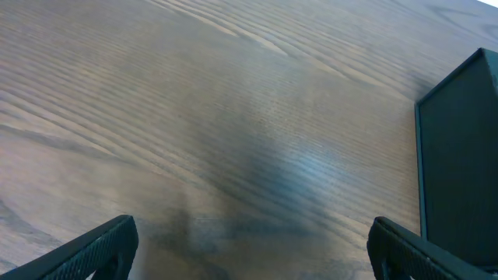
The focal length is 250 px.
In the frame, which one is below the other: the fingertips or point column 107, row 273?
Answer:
point column 107, row 273
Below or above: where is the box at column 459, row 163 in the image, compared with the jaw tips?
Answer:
above
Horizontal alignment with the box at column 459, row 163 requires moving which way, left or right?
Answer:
right
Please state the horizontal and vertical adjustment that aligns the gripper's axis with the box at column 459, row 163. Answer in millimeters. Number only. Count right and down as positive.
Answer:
(163, 30)
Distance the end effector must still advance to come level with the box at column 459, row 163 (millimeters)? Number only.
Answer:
96
